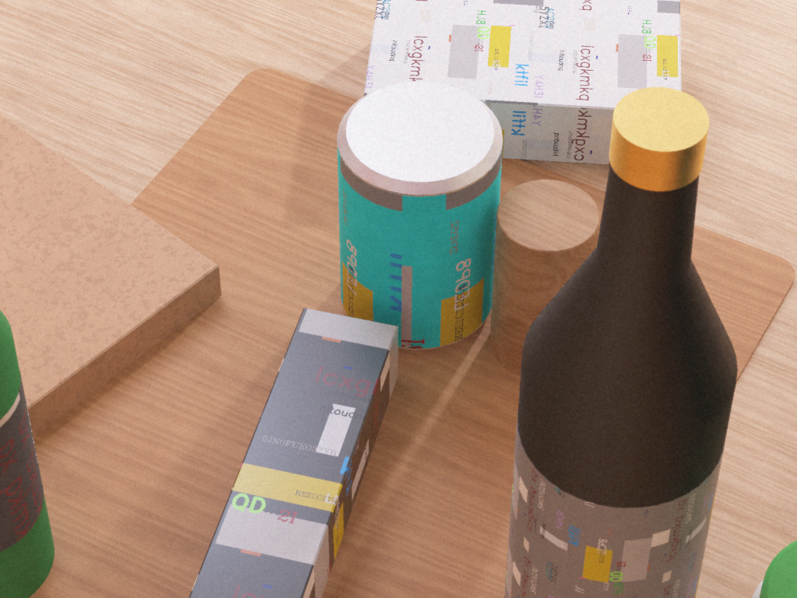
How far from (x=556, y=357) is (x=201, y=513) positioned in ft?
0.855

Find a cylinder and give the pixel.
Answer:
(535,257)

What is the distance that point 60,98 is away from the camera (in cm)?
111.1

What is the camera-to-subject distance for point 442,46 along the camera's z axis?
42.45 inches

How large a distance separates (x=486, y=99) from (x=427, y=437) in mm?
193

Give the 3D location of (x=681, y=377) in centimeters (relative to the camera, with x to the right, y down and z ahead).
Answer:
(9.6, 2.6, 70.6)

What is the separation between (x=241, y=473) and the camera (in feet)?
2.929

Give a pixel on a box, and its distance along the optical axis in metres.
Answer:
[533, 63], 1.069 metres

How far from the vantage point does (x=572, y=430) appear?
2.356 ft

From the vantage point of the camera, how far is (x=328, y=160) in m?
1.077

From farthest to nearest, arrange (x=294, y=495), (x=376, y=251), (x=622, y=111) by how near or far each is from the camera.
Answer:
(x=376, y=251) → (x=294, y=495) → (x=622, y=111)

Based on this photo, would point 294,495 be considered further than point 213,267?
No

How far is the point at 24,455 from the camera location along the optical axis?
2.756 feet

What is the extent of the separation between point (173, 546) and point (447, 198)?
0.193 m

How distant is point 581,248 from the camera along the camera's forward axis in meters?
0.919

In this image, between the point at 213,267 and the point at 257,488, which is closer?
the point at 257,488

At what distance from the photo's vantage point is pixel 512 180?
1068 mm

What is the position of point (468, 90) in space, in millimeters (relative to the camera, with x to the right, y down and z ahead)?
(36, -105, 1055)

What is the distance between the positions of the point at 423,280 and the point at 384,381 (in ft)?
0.160
